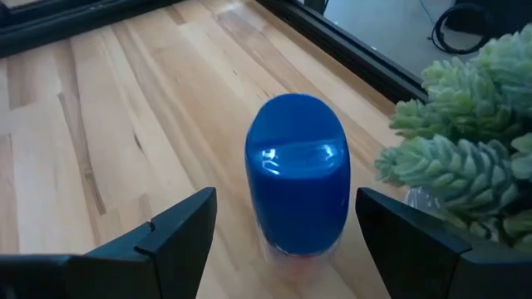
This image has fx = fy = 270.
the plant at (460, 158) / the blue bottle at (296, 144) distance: 5 cm
